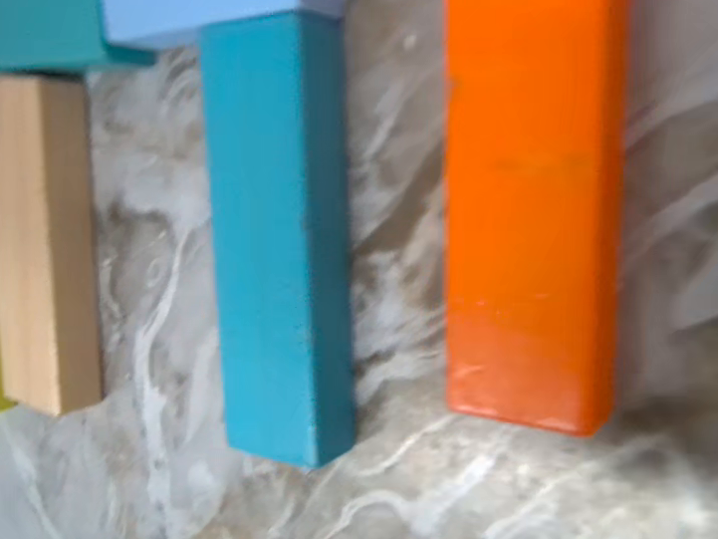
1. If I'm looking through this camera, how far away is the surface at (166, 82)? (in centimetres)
approximately 18.5 centimetres
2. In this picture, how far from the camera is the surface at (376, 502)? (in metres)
approximately 0.158 metres
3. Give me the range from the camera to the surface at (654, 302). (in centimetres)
approximately 11.4 centimetres
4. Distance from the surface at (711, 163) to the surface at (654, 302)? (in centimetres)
approximately 2.4 centimetres
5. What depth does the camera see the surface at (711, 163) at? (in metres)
approximately 0.107 metres
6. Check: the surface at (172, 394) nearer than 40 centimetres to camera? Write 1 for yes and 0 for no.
1
